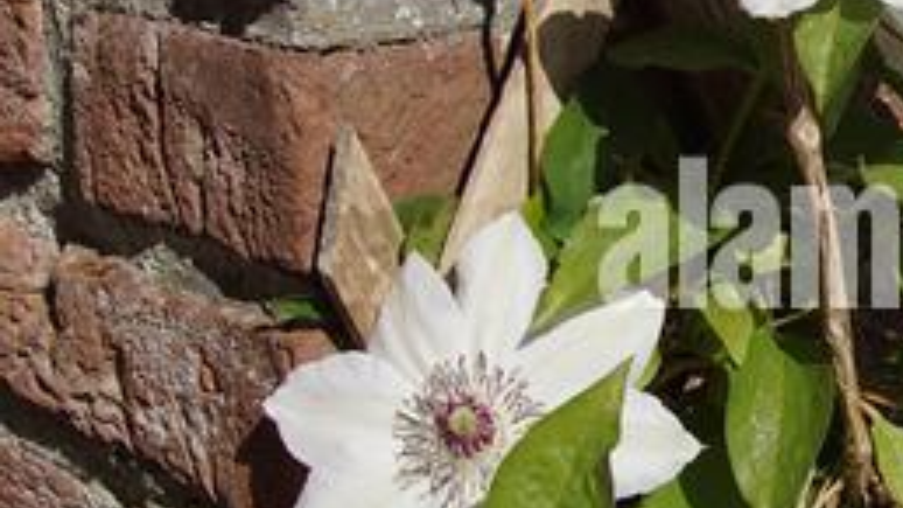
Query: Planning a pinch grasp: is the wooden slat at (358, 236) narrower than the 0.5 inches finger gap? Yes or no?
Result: No.
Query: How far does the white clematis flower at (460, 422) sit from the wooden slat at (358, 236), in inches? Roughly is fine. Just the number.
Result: 4
